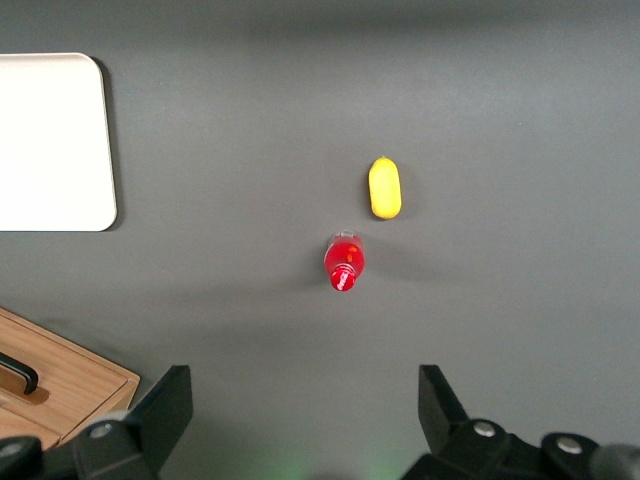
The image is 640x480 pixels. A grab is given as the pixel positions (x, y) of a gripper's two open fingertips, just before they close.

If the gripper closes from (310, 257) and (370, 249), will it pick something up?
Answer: No

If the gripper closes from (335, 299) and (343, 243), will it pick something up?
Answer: Yes

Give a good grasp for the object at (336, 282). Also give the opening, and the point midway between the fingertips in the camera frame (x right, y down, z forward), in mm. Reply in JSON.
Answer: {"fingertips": [[317, 274], [367, 266]], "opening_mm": 60, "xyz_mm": [21, 37, 468]}

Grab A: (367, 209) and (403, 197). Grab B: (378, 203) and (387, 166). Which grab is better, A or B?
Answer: A

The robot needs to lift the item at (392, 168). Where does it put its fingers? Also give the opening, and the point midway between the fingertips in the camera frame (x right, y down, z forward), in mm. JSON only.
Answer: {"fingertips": [[362, 191], [404, 186]], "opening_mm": 63, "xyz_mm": [88, -77, 576]}

